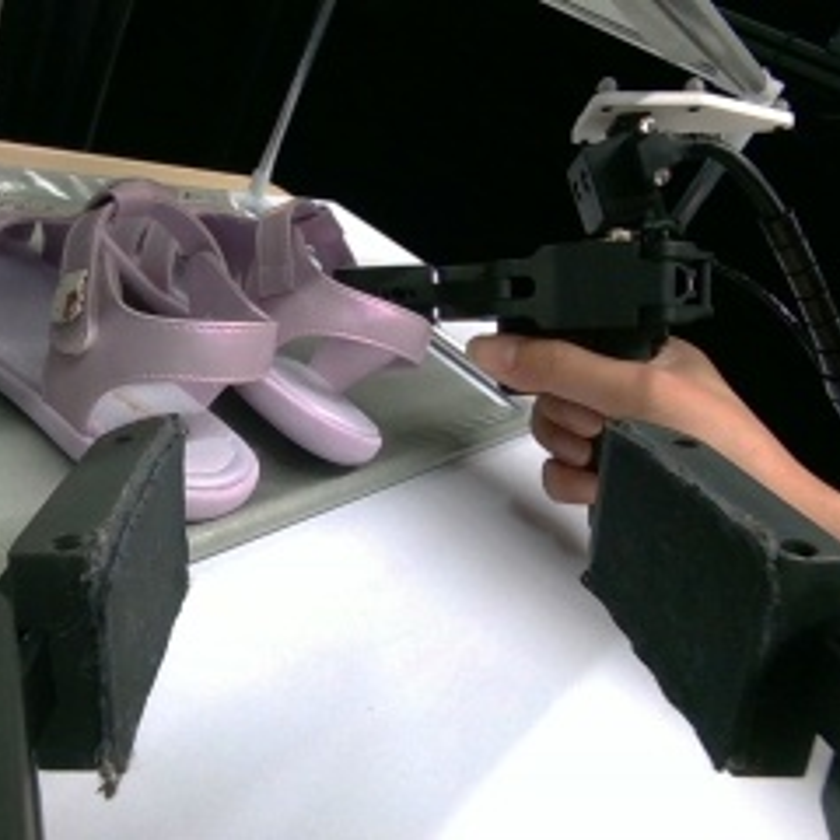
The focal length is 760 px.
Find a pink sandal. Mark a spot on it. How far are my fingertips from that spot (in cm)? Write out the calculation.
Where the fingertips would meet: at (390, 470), depth: about 11.4 cm
Pink sandal: at (106, 344), depth: about 20.9 cm
Ahead = object depth - fingertip depth = 20.9 - 11.4 = 9.5 cm
Right of the fingertips: about -7.0 cm
Down from the fingertips: about -2.8 cm
Distance = sqrt(ahead^2 + right^2 + down^2) = sqrt(9.5^2 + (-7.0)^2 + (-2.8)^2) = 12.1 cm
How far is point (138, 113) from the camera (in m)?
1.605
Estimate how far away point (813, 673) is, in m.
0.071
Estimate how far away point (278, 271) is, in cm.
26.9
